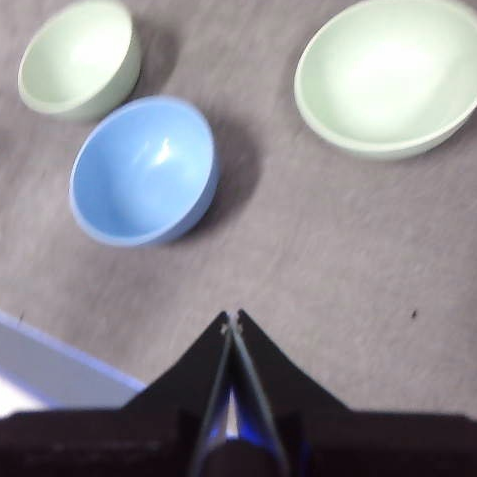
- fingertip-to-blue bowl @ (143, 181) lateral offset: Left 87 millimetres
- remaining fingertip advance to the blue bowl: 317 millimetres
